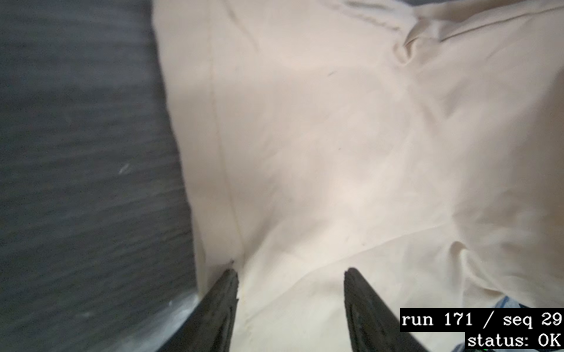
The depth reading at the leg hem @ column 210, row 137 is 96 mm.
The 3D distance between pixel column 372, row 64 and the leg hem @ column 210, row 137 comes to 116 mm.
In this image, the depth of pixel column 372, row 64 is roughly 136 mm.
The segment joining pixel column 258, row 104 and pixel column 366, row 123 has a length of 77 mm.
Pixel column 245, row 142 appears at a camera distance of 102 mm.
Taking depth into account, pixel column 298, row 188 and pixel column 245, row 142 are 40 mm apart.
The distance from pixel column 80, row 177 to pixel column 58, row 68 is 37 mm.
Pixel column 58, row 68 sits 70 mm from the camera.
